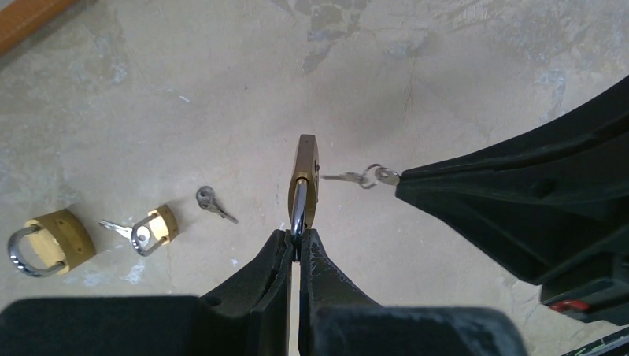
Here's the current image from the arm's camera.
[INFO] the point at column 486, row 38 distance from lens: 32 centimeters.
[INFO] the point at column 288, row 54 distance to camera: 30 centimeters.
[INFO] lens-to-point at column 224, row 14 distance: 29 centimeters.
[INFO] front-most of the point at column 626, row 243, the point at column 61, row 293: The point at column 626, row 243.
